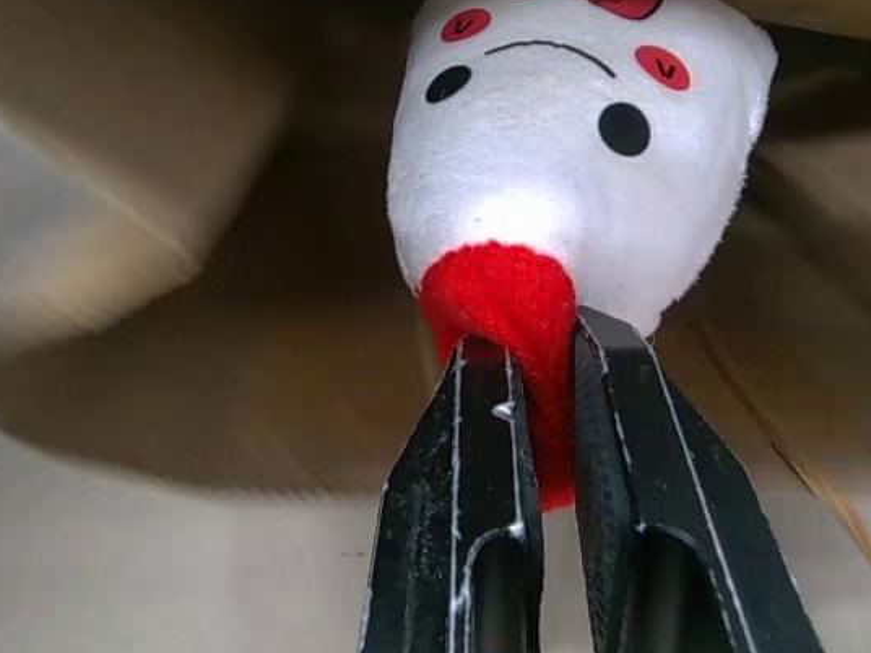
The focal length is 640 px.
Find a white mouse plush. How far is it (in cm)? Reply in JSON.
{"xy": [579, 119], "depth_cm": 10.2}
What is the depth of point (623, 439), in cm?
6.6
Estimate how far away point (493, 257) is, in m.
0.087
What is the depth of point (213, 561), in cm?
13.7
